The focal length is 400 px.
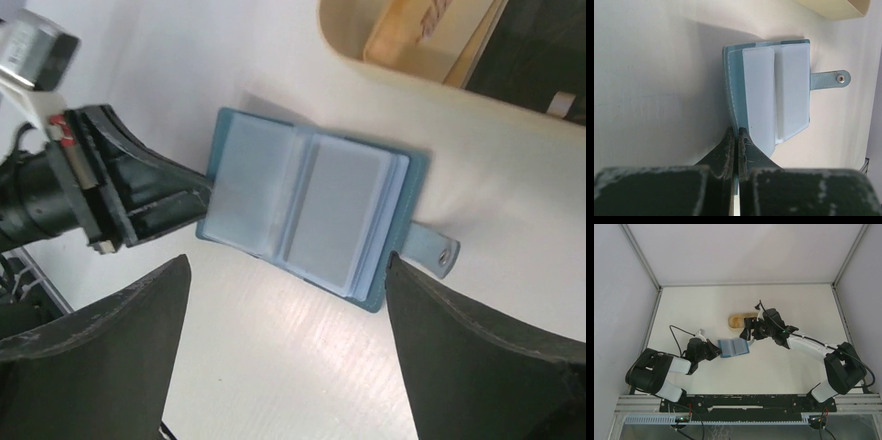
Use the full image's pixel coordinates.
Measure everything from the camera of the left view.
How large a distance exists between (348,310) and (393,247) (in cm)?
5.5

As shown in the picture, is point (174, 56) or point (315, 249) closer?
point (315, 249)

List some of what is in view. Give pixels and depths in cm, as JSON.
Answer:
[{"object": "tray", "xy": [338, 32], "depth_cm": 24.4}]

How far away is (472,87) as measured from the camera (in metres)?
0.22

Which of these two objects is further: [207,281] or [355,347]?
[207,281]

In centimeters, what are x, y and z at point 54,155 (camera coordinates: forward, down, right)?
(24.5, -4.0, -15.0)

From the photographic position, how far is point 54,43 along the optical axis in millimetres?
235

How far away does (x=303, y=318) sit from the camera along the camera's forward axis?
0.932 feet

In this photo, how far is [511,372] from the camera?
0.07m

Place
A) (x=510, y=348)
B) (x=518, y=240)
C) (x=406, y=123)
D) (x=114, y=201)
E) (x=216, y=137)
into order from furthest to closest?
(x=216, y=137) > (x=114, y=201) > (x=406, y=123) > (x=518, y=240) > (x=510, y=348)

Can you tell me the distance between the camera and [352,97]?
0.26 m

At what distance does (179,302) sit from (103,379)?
0.06 meters

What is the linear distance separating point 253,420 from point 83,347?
270 mm

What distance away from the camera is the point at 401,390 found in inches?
9.71

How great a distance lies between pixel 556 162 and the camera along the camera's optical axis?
0.20 metres

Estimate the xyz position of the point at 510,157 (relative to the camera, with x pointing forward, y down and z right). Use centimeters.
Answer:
(21.5, -3.4, 11.9)

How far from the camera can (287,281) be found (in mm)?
291

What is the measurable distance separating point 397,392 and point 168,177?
21.2cm
